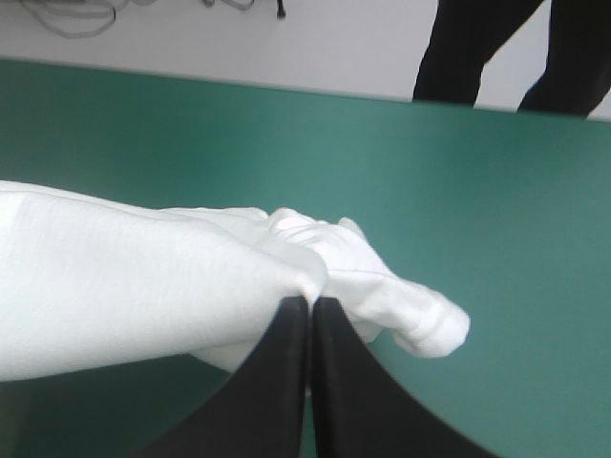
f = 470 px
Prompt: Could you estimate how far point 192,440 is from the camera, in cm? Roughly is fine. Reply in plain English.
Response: The camera is 6cm from point 192,440.

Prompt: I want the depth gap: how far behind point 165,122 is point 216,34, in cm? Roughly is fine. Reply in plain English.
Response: 126cm.

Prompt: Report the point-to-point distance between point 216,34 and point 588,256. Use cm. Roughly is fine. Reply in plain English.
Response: Roughly 162cm.

